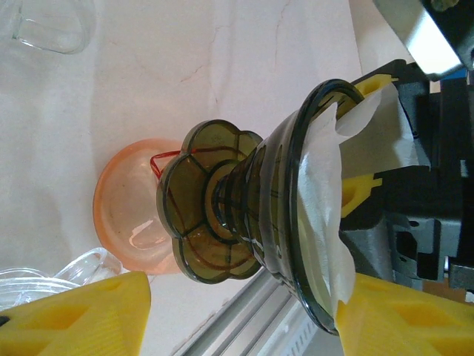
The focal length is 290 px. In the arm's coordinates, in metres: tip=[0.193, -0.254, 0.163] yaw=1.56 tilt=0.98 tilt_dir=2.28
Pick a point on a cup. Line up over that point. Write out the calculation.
Cup: at (122, 215)
Going straight down, the gripper lands at: (76, 251)
Gap right in the image ≈ 0.029 m
Gap up in the image ≈ 0.024 m
Image right, in the arm's axes = (cos(yaw), sin(yaw)) = (cos(1.56), sin(1.56)) = (0.011, 1.000)
Image up, in the arm's axes = (-sin(yaw), cos(yaw)) = (-1.000, 0.011)
Move = gap right × image right + gap up × image up = 0.029 × (0.011, 1.000) + 0.024 × (-1.000, 0.011) = (-0.024, 0.029) m
Target = tip + move = (0.193, -0.254) + (-0.024, 0.029) = (0.169, -0.225) m
Length of the move = √((-0.024)² + 0.029²) = 0.038 m
Lined up before the move (within 0.02 m)? 0.038 ≥ 0.02, so no
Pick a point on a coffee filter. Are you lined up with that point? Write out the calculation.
Coffee filter: at (318, 222)
Going straight down, the gripper lands at: (76, 251)
Gap right in the image ≈ 0.010 m
Gap up in the image ≈ 0.020 m
Image right, in the arm's axes = (cos(yaw), sin(yaw)) = (cos(1.56), sin(1.56)) = (0.011, 1.000)
Image up, in the arm's axes = (-sin(yaw), cos(yaw)) = (-1.000, 0.011)
Move = gap right × image right + gap up × image up = 0.010 × (0.011, 1.000) + 0.020 × (-1.000, 0.011) = (-0.020, 0.010) m
Target = tip + move = (0.193, -0.254) + (-0.020, 0.010) = (0.173, -0.244) m
Length of the move = √((-0.020)² + 0.010²) = 0.022 m
Lined up (within 0.02 m)? 0.022 ≥ 0.02, so no
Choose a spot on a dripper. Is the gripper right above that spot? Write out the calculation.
Dripper: at (244, 215)
Going straight down, the gripper lands at: (76, 251)
Gap right in the image ≈ 0.026 m
Gap up in the image ≈ 0.023 m
Image right, in the arm's axes = (cos(yaw), sin(yaw)) = (cos(1.56), sin(1.56)) = (0.011, 1.000)
Image up, in the arm's axes = (-sin(yaw), cos(yaw)) = (-1.000, 0.011)
Move = gap right × image right + gap up × image up = 0.026 × (0.011, 1.000) + 0.023 × (-1.000, 0.011) = (-0.023, 0.026) m
Target = tip + move = (0.193, -0.254) + (-0.023, 0.026) = (0.170, -0.228) m
Length of the move = √((-0.023)² + 0.026²) = 0.035 m
Lined up (within 0.02 m)? 0.035 ≥ 0.02, so no
